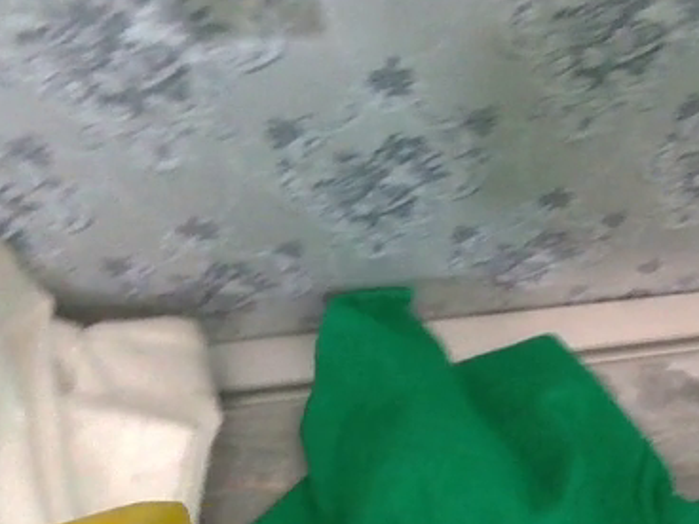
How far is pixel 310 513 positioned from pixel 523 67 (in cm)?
17.4

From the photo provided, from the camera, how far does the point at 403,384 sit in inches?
10.53

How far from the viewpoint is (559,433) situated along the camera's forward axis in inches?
10.87

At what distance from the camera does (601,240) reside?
0.889 feet

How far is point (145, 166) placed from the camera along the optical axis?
0.680 ft

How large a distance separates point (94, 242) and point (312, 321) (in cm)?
9.8

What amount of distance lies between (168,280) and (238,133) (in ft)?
0.279

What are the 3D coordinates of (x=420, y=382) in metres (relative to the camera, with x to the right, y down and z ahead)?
(0.026, 0.044, 0.269)

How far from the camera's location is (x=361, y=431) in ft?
0.866

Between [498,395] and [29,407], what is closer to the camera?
[29,407]

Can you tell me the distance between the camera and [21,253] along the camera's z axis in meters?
0.241

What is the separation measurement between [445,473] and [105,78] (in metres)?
0.167

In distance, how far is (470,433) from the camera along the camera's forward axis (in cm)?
26.6

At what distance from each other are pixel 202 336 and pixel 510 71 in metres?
0.158

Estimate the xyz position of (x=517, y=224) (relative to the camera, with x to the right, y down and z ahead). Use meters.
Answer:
(0.059, -0.013, 0.255)

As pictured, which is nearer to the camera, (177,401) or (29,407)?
(29,407)

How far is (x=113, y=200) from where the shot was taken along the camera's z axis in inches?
8.66

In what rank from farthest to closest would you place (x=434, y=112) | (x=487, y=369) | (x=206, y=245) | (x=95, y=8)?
(x=487, y=369) → (x=206, y=245) → (x=434, y=112) → (x=95, y=8)

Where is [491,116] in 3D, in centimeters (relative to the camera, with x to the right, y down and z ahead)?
(3.9, -3.9, 19.9)

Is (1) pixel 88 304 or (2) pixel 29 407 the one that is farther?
(1) pixel 88 304

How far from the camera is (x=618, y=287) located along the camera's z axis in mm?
315

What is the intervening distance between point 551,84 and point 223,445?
18.2 cm

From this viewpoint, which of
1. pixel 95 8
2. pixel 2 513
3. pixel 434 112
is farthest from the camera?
pixel 2 513
